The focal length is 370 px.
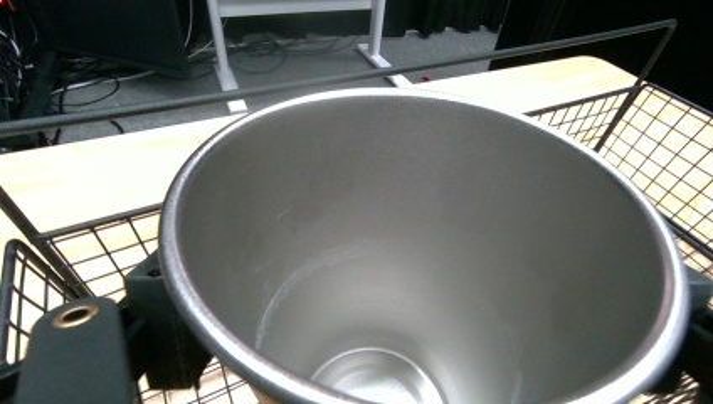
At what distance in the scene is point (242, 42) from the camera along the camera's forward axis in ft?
5.965

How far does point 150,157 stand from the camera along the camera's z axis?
0.274 metres

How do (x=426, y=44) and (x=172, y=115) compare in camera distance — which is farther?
(x=426, y=44)

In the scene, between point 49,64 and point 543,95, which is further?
point 49,64

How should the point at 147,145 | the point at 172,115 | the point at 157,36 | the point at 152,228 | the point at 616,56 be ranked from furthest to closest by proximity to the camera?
the point at 172,115
the point at 157,36
the point at 616,56
the point at 147,145
the point at 152,228

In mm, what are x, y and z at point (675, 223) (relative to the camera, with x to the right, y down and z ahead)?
(237, 15, 269)

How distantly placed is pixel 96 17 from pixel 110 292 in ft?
5.019

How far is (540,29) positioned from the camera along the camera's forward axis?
4.079 ft

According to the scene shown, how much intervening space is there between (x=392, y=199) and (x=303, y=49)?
1.907 meters

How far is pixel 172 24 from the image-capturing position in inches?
48.10

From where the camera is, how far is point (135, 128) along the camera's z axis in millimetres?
1283

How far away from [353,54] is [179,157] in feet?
5.646

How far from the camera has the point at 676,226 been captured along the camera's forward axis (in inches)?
10.54

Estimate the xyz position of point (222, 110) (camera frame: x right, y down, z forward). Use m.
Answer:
(-0.520, -0.357, 1.412)

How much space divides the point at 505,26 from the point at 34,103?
5.343 feet

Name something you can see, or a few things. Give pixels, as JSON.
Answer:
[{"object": "cup", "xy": [421, 234]}]

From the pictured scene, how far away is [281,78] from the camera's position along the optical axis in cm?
161.4

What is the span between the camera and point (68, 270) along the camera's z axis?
14.4 centimetres
